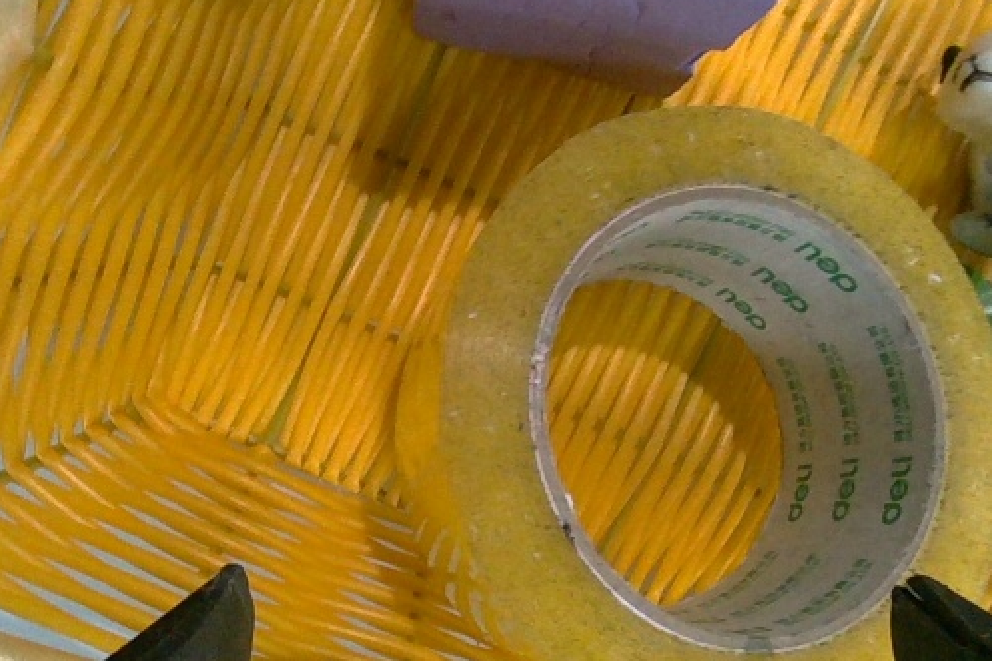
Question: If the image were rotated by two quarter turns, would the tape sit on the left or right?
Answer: left

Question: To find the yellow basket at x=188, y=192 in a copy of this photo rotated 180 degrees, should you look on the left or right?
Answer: right

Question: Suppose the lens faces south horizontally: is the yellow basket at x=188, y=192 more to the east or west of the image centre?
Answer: east

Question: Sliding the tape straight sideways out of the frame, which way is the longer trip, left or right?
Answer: left

